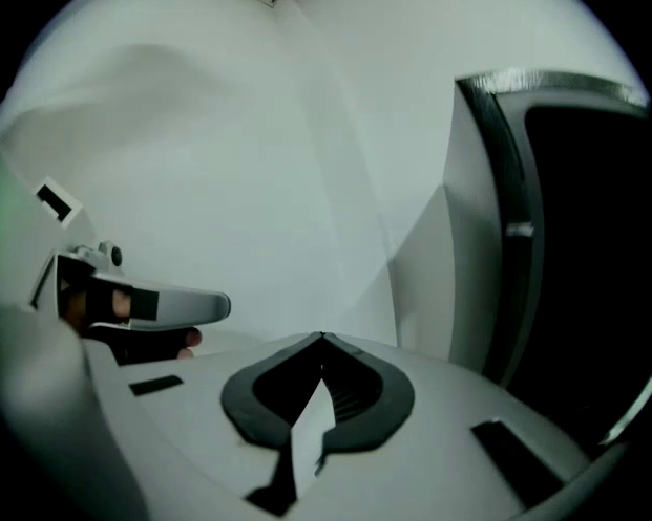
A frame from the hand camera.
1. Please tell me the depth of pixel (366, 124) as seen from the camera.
Approximately 396 millimetres.
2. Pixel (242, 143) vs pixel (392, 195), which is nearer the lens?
Pixel (242, 143).
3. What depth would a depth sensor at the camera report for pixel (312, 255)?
It's roughly 427 millimetres from the lens.
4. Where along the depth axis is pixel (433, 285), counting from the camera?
Maybe 423 millimetres.
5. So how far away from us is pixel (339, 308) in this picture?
It's roughly 494 millimetres from the lens.
